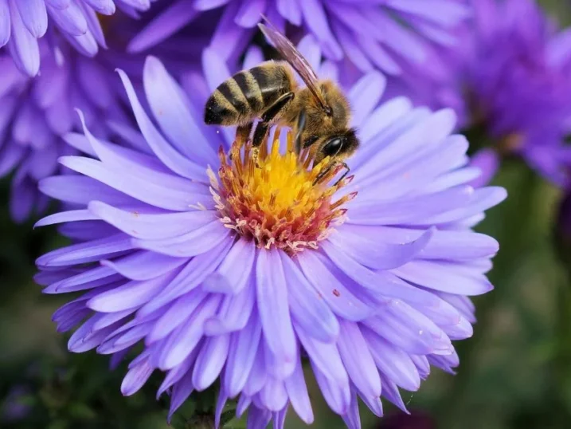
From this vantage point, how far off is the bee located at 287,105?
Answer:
about 11.6 centimeters
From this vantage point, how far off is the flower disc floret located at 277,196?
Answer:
about 11.7 centimeters
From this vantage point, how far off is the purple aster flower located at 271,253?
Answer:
about 11.3 centimeters
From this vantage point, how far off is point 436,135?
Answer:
about 12.0 centimeters
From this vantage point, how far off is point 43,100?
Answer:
about 12.3 centimeters
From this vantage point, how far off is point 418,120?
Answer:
about 12.2 centimeters
